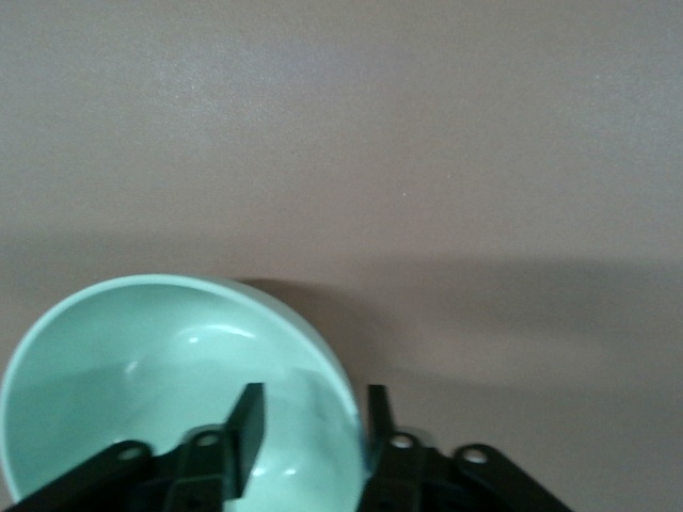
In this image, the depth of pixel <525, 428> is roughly 185 mm.
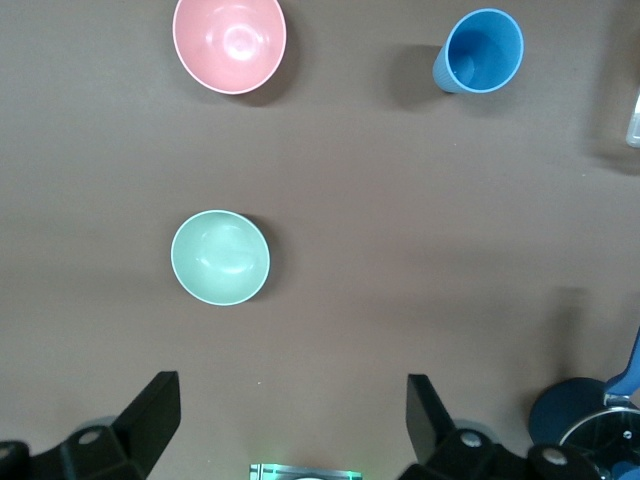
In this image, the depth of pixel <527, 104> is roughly 522 mm.
